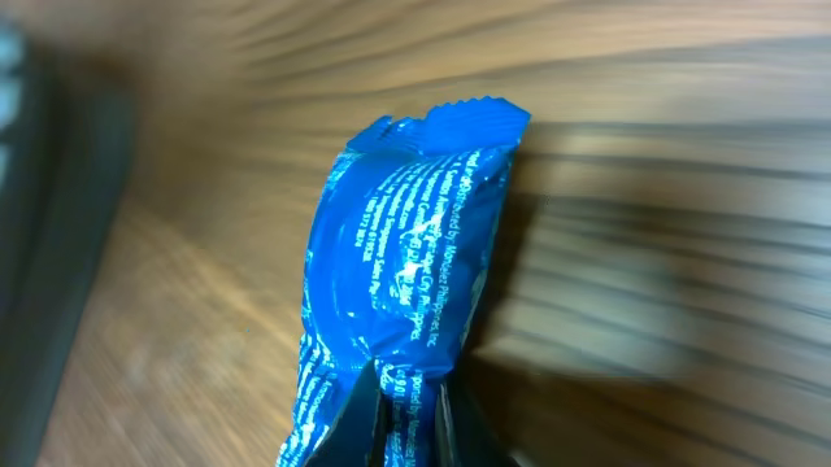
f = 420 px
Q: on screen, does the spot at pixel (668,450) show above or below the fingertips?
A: below
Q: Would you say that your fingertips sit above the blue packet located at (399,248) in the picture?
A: no
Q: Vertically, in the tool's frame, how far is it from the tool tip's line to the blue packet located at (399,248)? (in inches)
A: 1.3 up
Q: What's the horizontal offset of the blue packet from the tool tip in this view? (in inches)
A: 0.1 to the left
